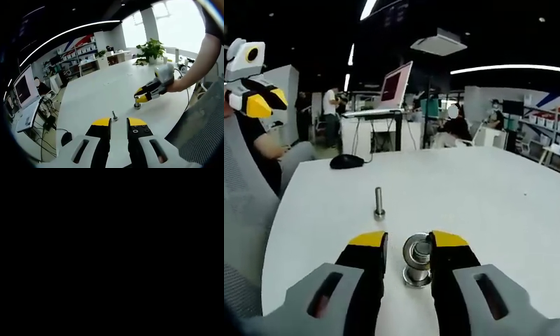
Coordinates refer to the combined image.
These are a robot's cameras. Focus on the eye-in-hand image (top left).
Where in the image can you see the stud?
(136,103)

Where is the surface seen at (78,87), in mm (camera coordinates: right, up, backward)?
(-371, -40, -767)

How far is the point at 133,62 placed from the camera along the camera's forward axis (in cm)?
117.7

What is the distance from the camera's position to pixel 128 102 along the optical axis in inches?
15.84

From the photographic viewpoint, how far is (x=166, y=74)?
216 millimetres

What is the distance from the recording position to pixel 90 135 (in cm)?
6.3

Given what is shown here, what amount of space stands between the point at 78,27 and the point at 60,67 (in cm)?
213.8

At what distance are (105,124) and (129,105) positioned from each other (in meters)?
0.321

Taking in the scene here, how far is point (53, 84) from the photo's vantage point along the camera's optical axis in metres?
2.401

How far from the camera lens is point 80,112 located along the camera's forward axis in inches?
16.61

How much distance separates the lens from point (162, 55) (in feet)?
2.694

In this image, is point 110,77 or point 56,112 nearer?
point 110,77

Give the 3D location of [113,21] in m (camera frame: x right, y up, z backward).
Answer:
(0.017, 3.378, -3.012)

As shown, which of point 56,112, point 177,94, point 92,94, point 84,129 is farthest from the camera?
point 56,112

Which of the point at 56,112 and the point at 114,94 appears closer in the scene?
the point at 114,94

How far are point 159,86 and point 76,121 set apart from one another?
17.83 inches

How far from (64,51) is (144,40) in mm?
4767

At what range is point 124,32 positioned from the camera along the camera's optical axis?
3.498 meters
